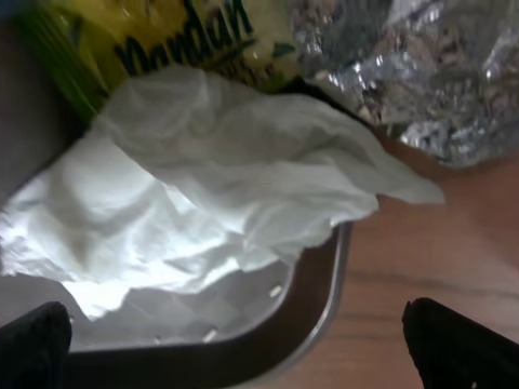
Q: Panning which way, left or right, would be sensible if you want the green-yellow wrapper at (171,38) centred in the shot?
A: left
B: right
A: A
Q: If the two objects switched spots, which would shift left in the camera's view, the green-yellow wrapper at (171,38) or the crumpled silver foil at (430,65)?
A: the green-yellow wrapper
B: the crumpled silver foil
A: B
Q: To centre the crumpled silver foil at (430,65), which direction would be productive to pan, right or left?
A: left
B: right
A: B
